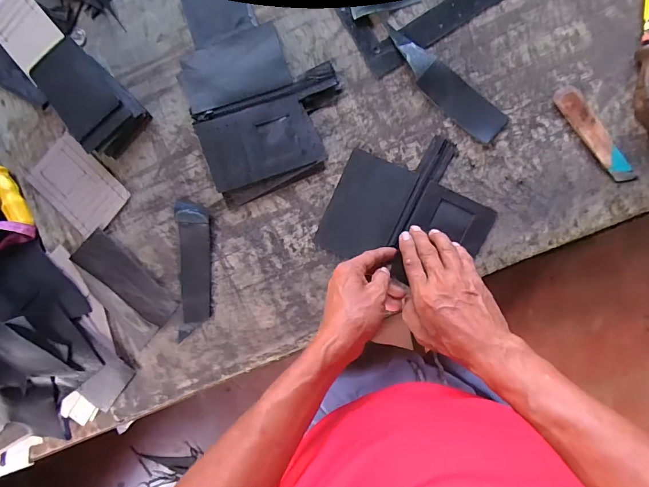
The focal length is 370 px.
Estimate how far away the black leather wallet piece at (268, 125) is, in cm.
47.4
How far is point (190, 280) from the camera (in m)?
0.474
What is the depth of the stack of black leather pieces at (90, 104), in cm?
49.6
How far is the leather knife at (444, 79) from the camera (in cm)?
45.7
